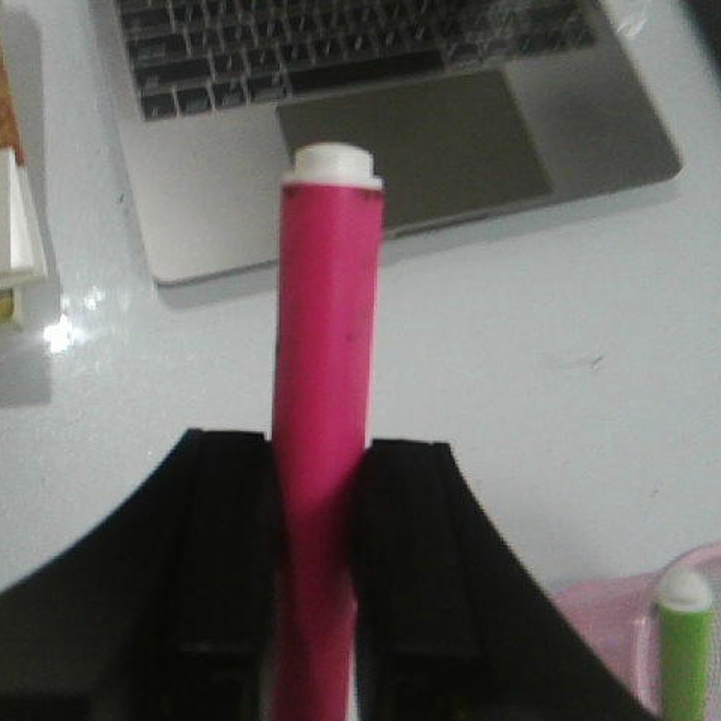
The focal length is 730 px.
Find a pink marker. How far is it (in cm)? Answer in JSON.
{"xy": [332, 211], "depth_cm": 10.1}
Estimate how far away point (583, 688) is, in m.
0.068
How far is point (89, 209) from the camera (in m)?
0.380
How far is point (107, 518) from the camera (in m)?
0.089
